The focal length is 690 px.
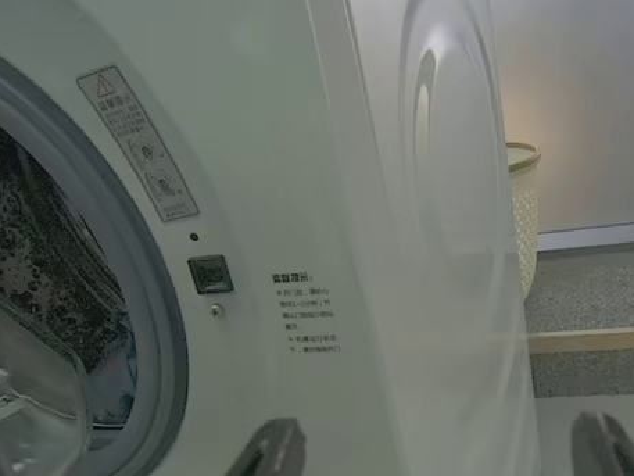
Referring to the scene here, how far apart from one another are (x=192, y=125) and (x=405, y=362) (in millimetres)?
176

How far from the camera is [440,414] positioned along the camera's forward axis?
45.4 cm

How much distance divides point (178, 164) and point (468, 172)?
256 millimetres

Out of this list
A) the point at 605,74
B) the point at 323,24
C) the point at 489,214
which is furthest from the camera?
the point at 605,74

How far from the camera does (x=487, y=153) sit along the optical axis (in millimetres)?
629

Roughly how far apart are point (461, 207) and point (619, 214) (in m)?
0.866

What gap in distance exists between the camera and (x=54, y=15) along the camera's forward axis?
15.33 inches

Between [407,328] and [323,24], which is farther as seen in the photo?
[407,328]

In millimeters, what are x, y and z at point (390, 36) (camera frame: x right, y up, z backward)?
(43, 114, -409)

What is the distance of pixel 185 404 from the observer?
464mm

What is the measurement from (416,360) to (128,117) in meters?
0.212

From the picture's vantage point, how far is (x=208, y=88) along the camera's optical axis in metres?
0.355

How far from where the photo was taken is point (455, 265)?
514mm

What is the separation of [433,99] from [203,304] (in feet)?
0.683

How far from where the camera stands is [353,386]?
1.251 ft

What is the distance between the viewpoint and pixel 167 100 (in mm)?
366

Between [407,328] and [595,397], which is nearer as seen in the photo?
[407,328]

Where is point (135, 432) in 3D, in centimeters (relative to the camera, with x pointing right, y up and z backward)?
(-12.4, -13.4, -47.9)

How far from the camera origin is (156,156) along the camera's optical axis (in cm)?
39.9

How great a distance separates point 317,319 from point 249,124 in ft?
0.348

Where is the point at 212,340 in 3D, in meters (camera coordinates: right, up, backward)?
(-0.064, -0.064, -0.432)

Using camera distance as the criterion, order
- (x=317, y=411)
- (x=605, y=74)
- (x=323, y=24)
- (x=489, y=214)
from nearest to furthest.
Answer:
(x=323, y=24) → (x=317, y=411) → (x=489, y=214) → (x=605, y=74)

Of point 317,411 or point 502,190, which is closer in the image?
point 317,411
